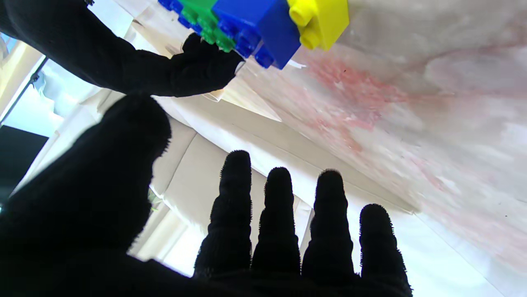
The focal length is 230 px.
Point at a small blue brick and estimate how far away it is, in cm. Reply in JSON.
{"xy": [255, 23], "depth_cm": 9.1}
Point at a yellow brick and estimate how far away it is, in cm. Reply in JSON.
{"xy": [319, 15], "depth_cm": 9.4}
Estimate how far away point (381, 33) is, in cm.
11.1
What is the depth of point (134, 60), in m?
0.181
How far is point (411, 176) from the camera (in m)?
0.288
